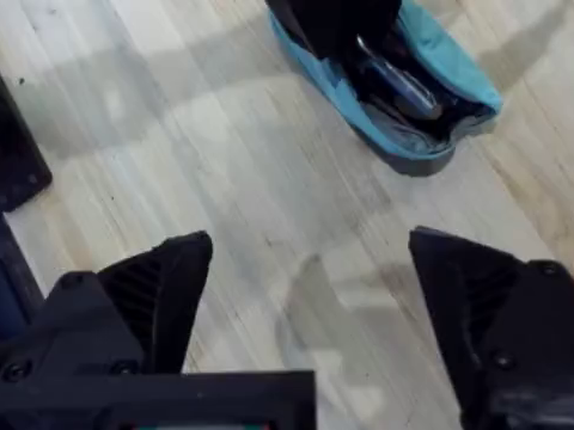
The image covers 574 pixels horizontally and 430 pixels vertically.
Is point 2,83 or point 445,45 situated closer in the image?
point 445,45

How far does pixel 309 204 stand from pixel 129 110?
0.215 meters

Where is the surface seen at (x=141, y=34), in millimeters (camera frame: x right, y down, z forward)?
(-152, -191, 464)

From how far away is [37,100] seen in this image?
19.24 inches

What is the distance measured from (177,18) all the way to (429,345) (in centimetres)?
40.7

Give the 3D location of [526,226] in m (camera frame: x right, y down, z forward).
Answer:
(0.209, 0.010, 0.372)

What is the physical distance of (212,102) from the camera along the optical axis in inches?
17.45

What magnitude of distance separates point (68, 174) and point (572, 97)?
1.626 ft

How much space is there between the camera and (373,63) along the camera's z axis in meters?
0.320

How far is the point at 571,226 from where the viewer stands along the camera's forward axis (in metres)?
0.364

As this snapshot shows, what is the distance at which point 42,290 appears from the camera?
1.562 ft

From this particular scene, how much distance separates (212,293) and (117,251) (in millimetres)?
111

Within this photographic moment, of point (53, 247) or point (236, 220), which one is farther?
point (53, 247)

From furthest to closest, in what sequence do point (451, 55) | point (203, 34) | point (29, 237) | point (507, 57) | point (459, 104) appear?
point (29, 237)
point (203, 34)
point (507, 57)
point (459, 104)
point (451, 55)

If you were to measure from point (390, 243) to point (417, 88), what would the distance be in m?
0.146

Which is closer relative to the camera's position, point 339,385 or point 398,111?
point 398,111

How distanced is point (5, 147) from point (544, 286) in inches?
20.72

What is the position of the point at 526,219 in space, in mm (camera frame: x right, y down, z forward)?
(209, 4, 372)

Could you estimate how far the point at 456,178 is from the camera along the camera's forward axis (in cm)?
38.7

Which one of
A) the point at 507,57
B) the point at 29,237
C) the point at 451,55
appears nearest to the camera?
the point at 451,55

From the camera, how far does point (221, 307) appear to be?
1.415ft

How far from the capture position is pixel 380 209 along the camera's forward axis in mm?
401

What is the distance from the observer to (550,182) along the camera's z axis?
369mm
